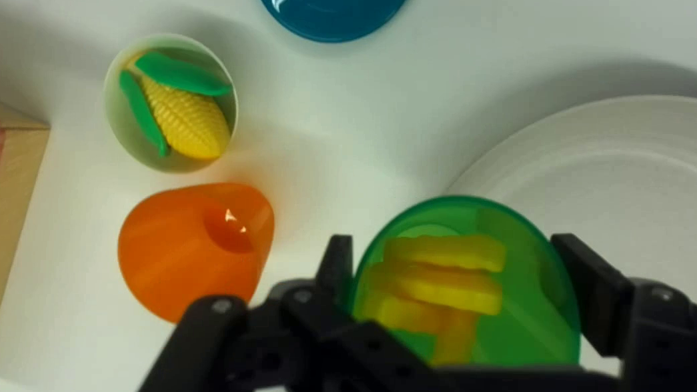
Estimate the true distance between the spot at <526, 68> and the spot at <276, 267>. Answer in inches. 8.0 in.
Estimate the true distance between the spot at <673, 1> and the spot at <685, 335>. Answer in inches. 9.6 in.
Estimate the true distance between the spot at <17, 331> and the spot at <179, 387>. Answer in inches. 14.7 in.
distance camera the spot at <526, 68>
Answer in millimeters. 284 mm.
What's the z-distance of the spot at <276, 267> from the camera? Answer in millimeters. 337 mm.
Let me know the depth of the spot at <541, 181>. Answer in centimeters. 28.8 cm.
